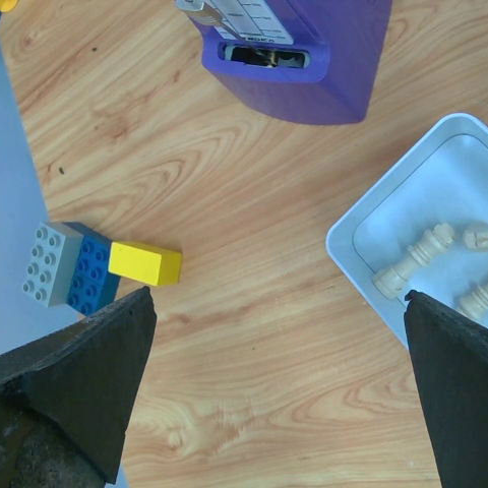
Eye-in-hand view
Operator: I'd like the distance from the camera to the pale pawn seen at (480, 236). Measure in centimeters. Leave out the unit.
Robot: 25.2
Operator: What is the projected distance from the fingertips to the tray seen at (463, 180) along the approach direction (centimeters)? Leave out the unit.
Robot: 11.4
Operator: sideways offset the pale pawn seen at (480, 236) vs gripper
Measure in centimeters. Leave out the unit. Count left as positive.
Robot: -11.4
Operator: Compared with the jaws, is the tray on the left or the right?
Robot: right
